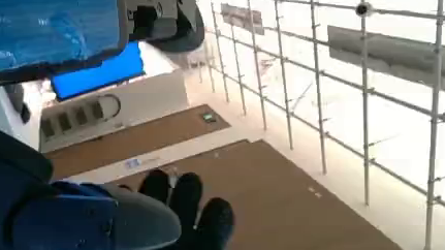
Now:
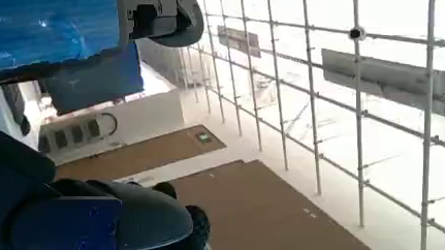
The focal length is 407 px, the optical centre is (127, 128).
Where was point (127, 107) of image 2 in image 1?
[130, 89]
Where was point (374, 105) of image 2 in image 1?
[381, 83]
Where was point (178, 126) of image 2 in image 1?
[182, 106]
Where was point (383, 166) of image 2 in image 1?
[389, 144]
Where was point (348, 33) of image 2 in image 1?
[354, 9]
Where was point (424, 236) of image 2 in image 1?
[430, 213]
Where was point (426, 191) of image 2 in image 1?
[433, 169]
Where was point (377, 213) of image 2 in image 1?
[382, 191]
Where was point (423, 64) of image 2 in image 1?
[432, 40]
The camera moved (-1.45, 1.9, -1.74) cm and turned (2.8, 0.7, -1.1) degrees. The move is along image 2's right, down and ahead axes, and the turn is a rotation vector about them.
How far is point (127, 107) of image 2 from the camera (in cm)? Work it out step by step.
In image 1: (130, 89)
Lens distortion: small
Without the rotation = (130, 89) rotated by (-2.8, -0.7, 1.1) degrees = (126, 109)
Shift in y = 109 - 107 = 2 px, too small to triangulate
Depth ≈ 467.1 cm
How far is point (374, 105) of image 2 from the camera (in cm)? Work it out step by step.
In image 1: (381, 83)
Lens distortion: small
Without the rotation = (381, 83) rotated by (-2.8, -0.7, 1.1) degrees = (374, 108)
Shift in y = 108 - 105 = 3 px, too small to triangulate
Depth ≈ 299.2 cm
